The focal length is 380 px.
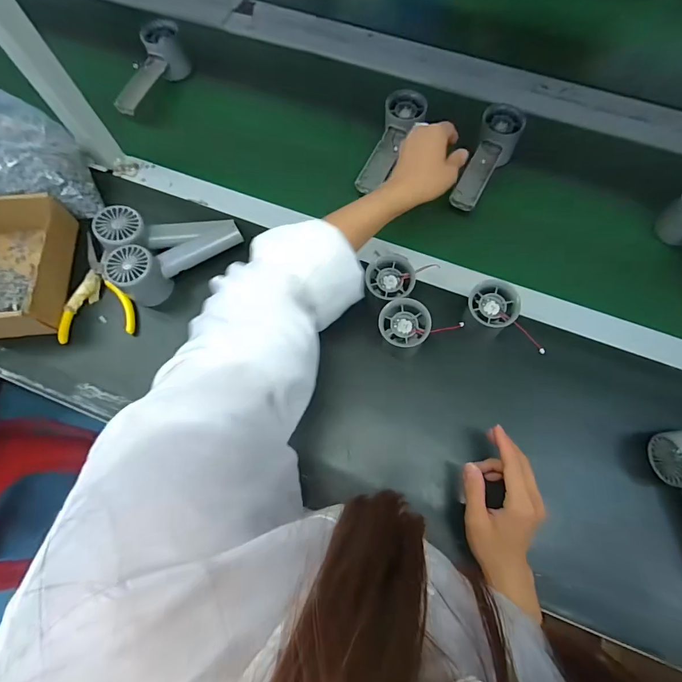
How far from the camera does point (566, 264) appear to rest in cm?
62.1

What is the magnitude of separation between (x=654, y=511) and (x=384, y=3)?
1.365 m

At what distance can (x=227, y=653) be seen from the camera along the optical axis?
128mm

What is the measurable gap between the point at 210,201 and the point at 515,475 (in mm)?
521

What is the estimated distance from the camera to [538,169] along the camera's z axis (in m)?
0.627

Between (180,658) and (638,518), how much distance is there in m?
0.441

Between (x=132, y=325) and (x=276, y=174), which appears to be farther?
(x=276, y=174)

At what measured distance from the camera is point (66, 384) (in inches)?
18.81

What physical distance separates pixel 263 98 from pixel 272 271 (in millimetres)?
554

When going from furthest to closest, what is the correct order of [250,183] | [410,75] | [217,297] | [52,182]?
[250,183]
[410,75]
[52,182]
[217,297]

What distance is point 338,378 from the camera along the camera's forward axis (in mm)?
497

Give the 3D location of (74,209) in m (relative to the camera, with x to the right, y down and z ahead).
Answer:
(-0.350, -0.172, 0.547)

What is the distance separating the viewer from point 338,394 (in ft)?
1.624

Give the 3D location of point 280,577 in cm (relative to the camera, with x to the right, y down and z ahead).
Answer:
(-2.5, 10.0, 15.6)

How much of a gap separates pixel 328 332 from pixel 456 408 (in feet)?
0.619

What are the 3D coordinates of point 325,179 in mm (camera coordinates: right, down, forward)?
(-27, -345, 845)

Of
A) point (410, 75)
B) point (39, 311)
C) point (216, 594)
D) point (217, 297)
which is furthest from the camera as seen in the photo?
point (410, 75)

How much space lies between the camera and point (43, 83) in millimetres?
490

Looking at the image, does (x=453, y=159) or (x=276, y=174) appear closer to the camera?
(x=453, y=159)

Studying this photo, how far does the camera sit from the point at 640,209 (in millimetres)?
506

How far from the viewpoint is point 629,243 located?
52.6 centimetres

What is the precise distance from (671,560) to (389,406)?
33.4 cm

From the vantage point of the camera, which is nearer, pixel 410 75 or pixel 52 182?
pixel 52 182
